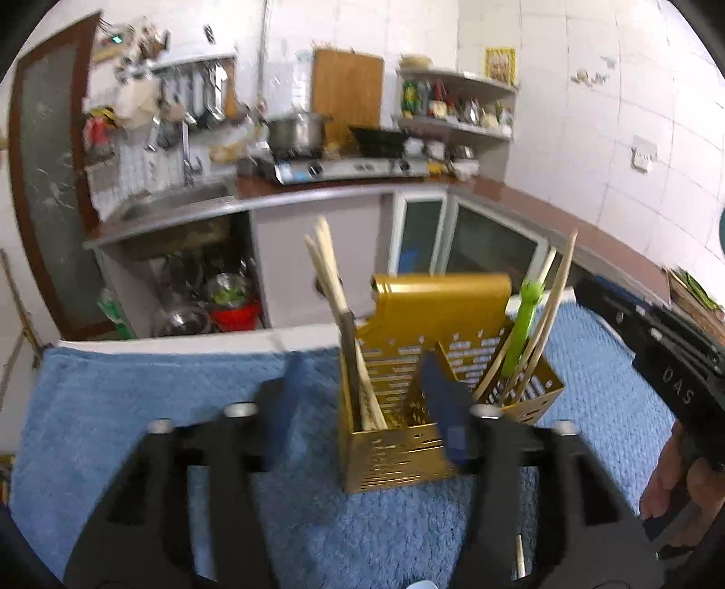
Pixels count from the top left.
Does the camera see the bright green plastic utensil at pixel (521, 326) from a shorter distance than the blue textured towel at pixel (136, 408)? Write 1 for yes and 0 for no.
1
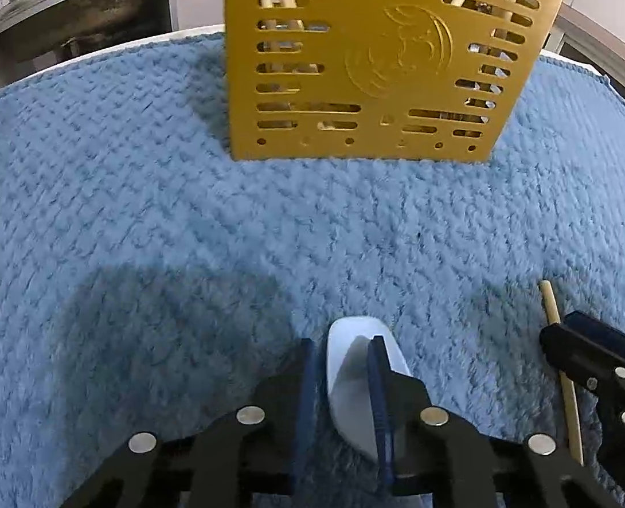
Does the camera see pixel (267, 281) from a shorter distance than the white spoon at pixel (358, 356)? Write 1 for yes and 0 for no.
0
